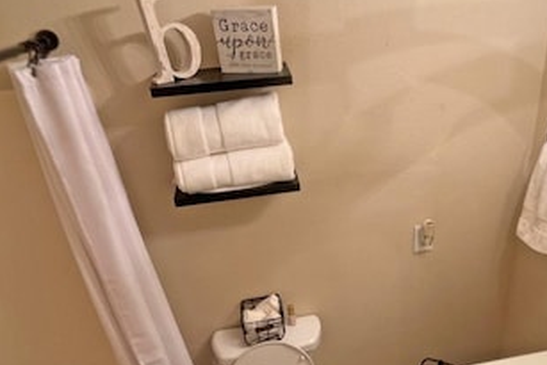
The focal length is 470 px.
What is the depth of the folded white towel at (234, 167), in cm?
138.0
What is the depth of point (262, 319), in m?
1.73
